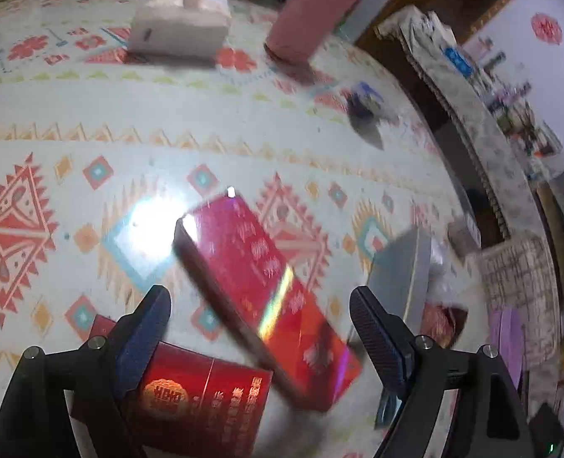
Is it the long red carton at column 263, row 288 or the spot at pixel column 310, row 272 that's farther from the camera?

The spot at pixel column 310, row 272.

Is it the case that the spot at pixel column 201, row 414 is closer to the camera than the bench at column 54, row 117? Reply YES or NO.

YES.

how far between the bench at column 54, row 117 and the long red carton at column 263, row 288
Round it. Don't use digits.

Nineteen centimetres.

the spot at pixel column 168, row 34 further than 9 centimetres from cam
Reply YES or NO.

YES.

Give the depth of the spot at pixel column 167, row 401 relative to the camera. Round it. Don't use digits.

Eight centimetres.

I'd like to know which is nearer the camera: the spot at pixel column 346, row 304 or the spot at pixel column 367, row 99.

The spot at pixel column 346, row 304.

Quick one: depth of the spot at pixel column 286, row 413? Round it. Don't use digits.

Thirteen centimetres.

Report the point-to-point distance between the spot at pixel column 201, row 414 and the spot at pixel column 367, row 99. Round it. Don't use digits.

Thirty-two centimetres.

